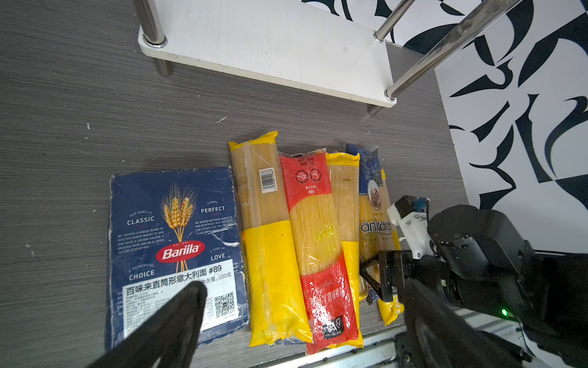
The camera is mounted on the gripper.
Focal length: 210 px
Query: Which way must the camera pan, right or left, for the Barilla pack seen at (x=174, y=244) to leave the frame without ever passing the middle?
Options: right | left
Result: right
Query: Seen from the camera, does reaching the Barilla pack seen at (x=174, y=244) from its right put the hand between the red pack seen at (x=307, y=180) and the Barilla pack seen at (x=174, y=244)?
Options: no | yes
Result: yes
